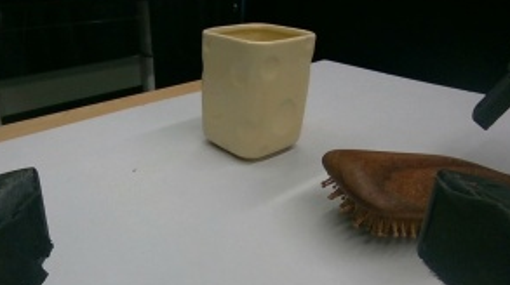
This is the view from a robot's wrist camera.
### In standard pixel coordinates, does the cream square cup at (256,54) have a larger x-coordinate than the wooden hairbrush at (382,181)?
no

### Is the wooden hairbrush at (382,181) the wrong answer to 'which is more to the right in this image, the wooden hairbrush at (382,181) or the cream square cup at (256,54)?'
no

